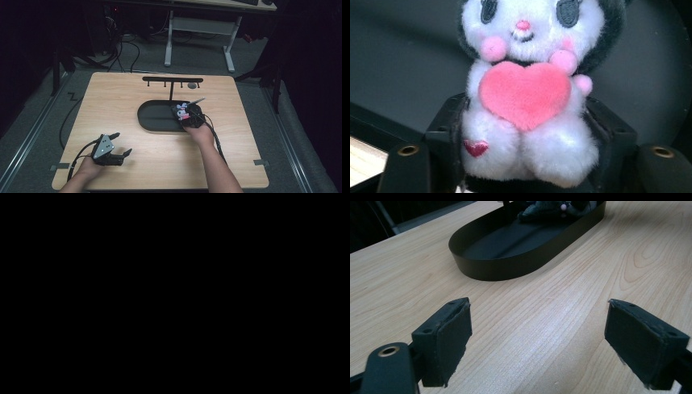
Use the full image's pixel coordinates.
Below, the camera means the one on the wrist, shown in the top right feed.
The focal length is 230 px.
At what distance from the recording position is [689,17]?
131 millimetres

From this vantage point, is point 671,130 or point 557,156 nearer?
point 557,156

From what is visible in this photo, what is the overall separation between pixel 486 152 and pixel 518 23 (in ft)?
0.139

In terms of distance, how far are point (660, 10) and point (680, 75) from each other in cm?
3.9

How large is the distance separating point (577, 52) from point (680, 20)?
9.8 cm

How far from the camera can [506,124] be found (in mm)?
69

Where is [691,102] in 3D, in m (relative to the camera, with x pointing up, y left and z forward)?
(-0.003, -0.090, 0.127)

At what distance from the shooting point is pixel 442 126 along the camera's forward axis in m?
0.071

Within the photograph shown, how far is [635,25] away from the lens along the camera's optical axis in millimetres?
137

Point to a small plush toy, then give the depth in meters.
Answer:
[526, 92], 0.069 meters

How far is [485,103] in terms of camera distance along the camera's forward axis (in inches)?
2.77

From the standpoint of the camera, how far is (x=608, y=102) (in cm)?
12.9

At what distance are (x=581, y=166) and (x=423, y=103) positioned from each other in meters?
0.099

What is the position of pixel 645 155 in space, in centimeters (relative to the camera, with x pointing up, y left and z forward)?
(-1.7, -3.5, 6.7)

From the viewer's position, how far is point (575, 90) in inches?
3.12

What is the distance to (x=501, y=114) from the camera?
0.226ft

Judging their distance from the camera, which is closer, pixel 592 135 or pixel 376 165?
pixel 592 135
